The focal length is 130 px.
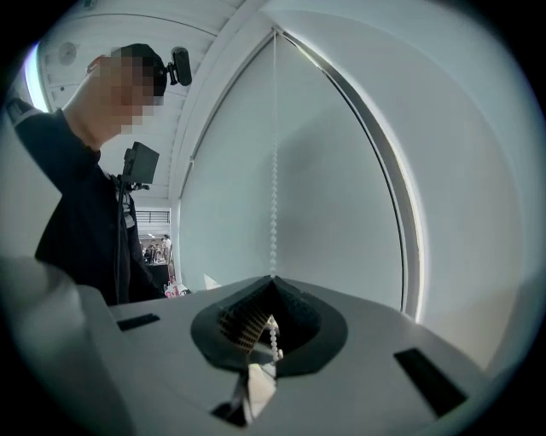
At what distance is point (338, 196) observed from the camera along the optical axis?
31.0cm

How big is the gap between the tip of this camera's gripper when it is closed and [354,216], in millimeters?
274

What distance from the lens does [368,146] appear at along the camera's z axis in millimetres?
244

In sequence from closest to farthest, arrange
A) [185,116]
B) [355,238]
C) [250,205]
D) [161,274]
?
[355,238] < [250,205] < [185,116] < [161,274]

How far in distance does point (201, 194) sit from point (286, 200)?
3.460ft

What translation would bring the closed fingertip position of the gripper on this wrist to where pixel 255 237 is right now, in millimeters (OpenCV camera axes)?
(-69, 38, 451)

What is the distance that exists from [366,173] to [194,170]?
1.901 meters

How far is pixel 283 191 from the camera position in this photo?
17.46 inches

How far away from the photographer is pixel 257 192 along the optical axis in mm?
549

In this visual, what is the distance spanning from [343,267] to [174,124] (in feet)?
7.524

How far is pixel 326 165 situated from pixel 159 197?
4.717 metres

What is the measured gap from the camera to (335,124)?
297mm

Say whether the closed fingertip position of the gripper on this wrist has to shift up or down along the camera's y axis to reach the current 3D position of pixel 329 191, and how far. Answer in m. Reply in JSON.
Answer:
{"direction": "up", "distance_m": 0.121}

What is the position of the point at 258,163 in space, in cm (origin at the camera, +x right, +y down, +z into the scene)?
(-6.6, -23.7, 54.5)

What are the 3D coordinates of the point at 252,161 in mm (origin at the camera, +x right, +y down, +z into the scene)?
(-93, -258, 572)

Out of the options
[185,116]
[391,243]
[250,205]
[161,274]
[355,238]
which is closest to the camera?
[391,243]

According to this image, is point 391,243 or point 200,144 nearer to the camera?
point 391,243

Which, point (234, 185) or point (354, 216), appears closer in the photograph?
point (354, 216)

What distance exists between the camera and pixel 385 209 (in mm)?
231

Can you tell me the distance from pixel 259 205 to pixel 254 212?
4.4cm

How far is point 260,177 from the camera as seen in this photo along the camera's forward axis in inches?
20.98

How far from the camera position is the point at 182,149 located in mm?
1517

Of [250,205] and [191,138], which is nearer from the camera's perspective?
[250,205]

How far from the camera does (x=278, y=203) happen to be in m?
0.460

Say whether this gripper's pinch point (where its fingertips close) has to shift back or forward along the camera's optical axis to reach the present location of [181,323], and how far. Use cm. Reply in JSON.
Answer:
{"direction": "back", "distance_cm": 6.6}

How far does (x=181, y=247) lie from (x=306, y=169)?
2840 mm

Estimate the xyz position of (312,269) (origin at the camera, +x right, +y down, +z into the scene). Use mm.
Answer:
(119, 159, 361)
